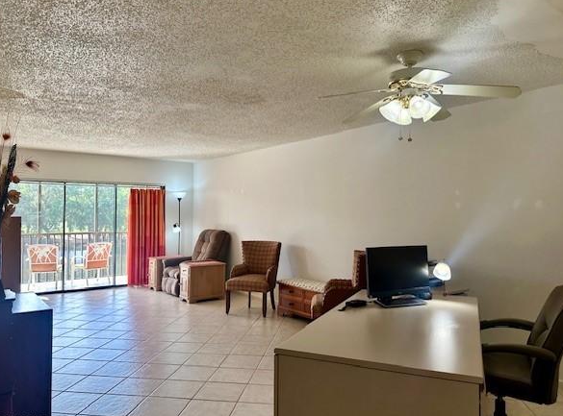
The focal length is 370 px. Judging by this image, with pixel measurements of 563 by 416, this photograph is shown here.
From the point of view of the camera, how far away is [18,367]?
2442mm

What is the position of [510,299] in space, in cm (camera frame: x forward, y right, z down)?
(332, 204, 82)

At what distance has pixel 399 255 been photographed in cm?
298

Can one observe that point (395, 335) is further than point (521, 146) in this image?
No

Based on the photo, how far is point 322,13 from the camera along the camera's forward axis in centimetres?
194

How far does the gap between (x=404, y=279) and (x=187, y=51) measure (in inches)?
90.4

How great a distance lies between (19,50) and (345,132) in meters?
3.53

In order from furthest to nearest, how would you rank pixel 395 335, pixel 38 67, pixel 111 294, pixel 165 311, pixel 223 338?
pixel 111 294 > pixel 165 311 > pixel 223 338 > pixel 38 67 > pixel 395 335

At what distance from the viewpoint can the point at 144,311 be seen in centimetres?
555

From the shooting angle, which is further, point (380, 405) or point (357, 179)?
point (357, 179)

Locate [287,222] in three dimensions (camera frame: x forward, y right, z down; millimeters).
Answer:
(5762, 90, 223)

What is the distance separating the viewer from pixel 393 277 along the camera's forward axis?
9.51 ft

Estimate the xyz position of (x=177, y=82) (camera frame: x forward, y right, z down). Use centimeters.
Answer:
(299, -83, -101)

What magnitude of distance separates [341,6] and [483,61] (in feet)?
4.39

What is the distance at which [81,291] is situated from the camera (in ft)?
22.6

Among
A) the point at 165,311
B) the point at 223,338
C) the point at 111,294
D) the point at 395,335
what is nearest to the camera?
the point at 395,335

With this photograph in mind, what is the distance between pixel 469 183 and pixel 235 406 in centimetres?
289

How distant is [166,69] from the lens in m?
2.73

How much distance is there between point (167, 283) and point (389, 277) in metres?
4.88

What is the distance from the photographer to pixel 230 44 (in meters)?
2.31

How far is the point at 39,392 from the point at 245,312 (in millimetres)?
3160

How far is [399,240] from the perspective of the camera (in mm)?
4222

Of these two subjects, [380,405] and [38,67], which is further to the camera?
[38,67]
